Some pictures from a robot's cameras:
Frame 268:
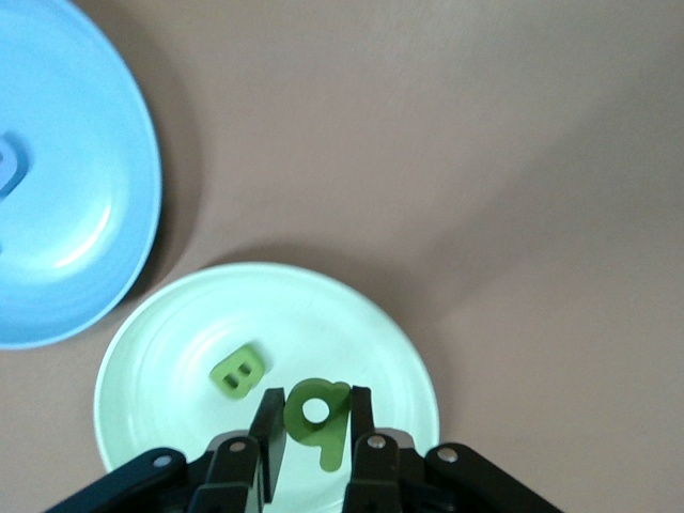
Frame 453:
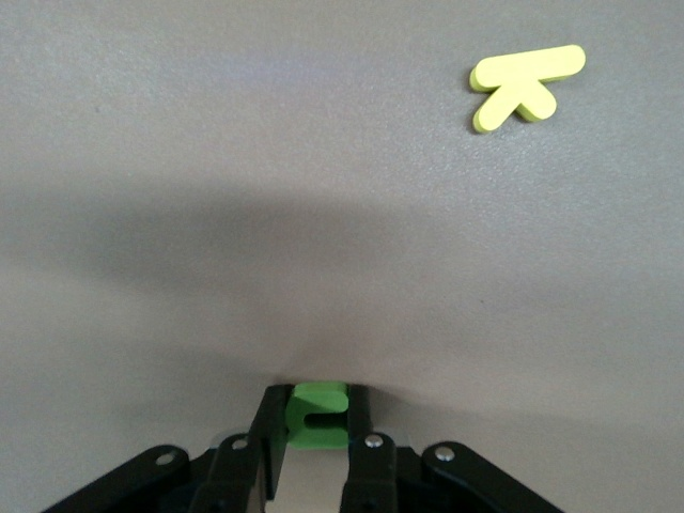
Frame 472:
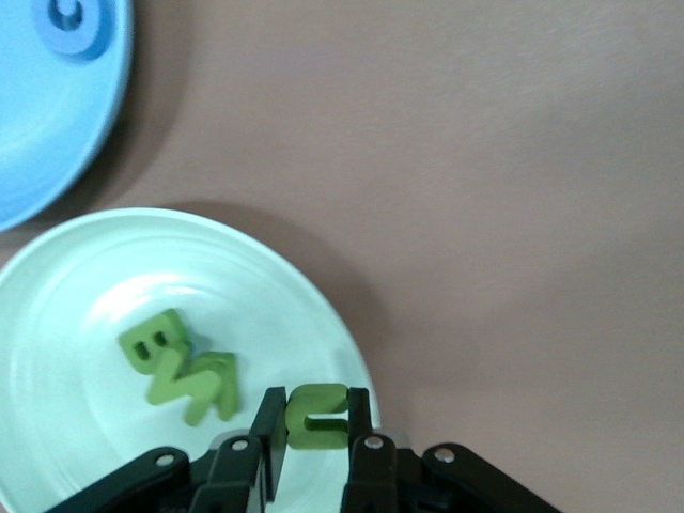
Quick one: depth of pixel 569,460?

19.3 cm.

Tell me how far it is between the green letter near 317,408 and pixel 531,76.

15.6 cm.

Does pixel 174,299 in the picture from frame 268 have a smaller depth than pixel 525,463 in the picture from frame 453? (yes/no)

No.

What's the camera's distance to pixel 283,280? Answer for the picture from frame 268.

22.5 cm.

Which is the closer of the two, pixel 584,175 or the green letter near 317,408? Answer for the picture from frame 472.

The green letter near 317,408.

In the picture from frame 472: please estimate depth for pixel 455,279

18.5 cm.

